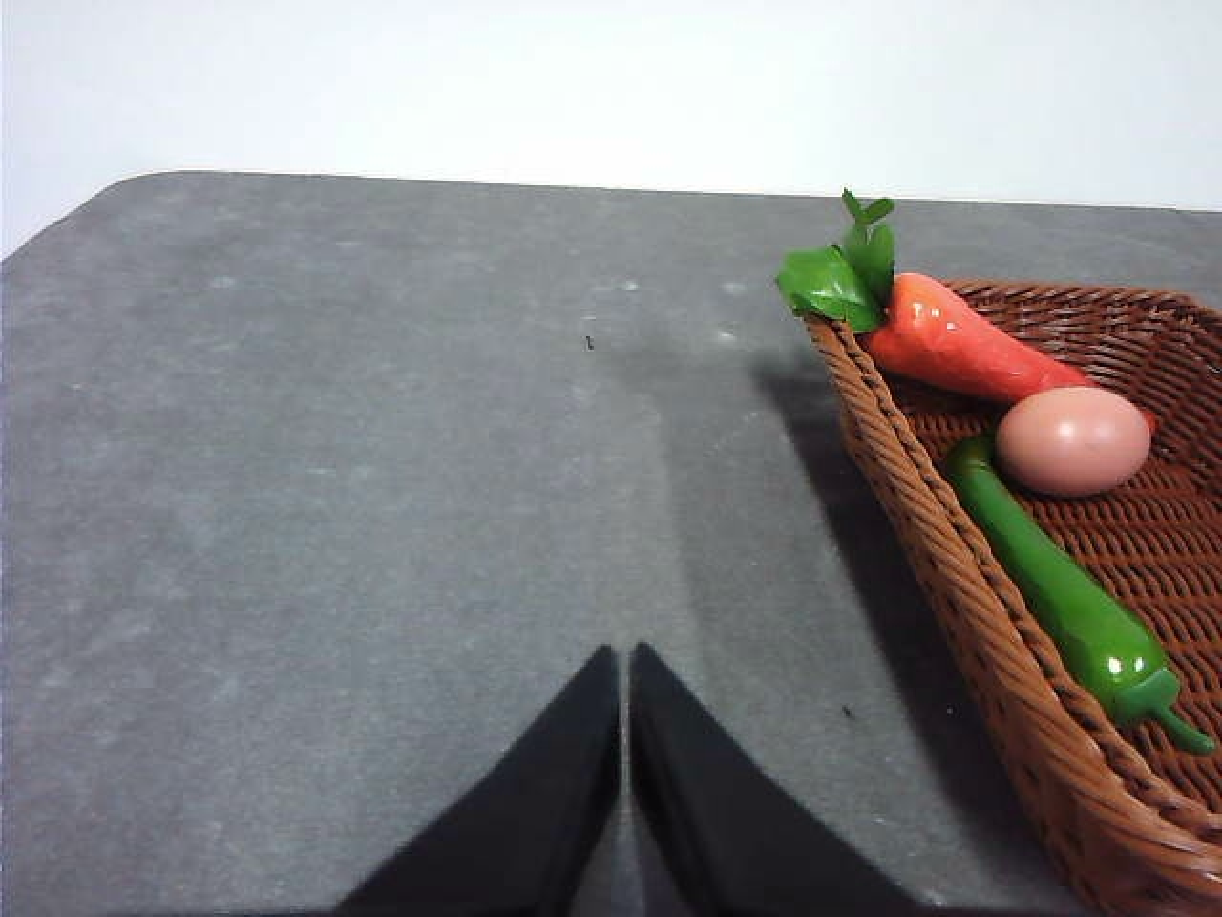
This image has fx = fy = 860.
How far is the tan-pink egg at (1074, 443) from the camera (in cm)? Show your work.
Actual size ≈ 4.4 cm
Endpoints: (1074, 386), (1074, 495)
Size in pixels = 495 - 386 = 109 px
Depth = focal length · actual size / size in pixels = 860 · 4.4 / 109 = 34.7 cm
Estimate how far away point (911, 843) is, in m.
0.24
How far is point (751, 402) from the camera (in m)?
0.43
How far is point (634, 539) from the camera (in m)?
0.34
